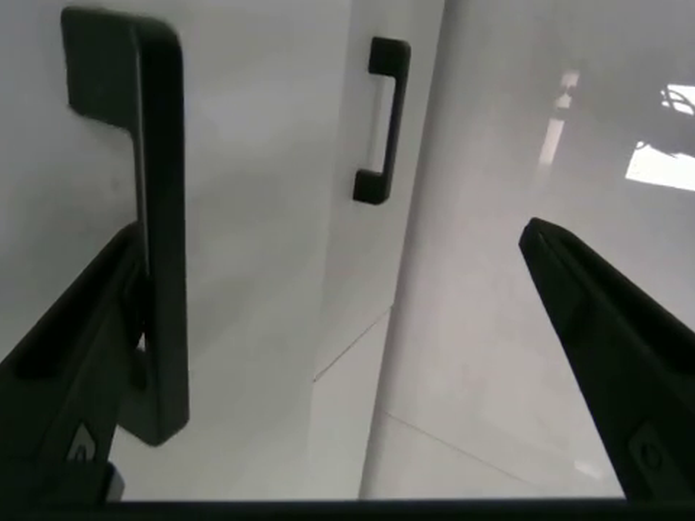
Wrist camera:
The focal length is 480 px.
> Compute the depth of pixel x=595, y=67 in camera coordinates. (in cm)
43.6 cm.
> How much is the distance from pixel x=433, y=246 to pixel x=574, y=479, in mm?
303 mm.
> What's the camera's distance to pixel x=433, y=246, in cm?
56.7 cm.
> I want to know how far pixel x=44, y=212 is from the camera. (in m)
0.135 m.
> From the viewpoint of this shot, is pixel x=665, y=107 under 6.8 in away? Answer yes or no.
No.
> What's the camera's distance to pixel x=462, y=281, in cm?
55.7 cm.
